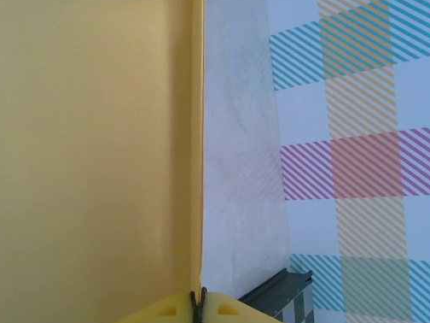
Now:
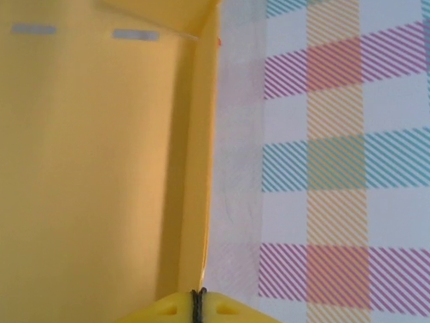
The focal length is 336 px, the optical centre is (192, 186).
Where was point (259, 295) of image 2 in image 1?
[286, 199]
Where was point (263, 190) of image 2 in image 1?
[275, 89]
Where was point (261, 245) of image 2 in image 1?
[281, 149]
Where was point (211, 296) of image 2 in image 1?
on the gripper
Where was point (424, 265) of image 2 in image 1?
out of view
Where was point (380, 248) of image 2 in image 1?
[411, 129]
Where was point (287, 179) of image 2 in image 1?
[300, 70]
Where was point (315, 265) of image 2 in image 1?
[340, 159]
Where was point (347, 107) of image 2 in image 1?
out of view
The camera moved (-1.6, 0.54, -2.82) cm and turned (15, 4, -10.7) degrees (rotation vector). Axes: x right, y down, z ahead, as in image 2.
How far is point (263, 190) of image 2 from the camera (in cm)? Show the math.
In image 1: (275, 89)
Lens distortion: small
Without the rotation = (275, 89) rotated by (-15, -4, 10.7) degrees = (256, 194)
Shift in x = 256 - 263 = -7 px, too small to triangulate
Depth by eye: about 58.7 cm
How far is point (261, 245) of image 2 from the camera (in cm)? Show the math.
In image 1: (281, 149)
Lens distortion: small
Without the rotation = (281, 149) rotated by (-15, -4, 10.7) degrees = (254, 252)
Shift in x = 254 - 261 = -7 px, too small to triangulate
Depth by eye: about 56.8 cm
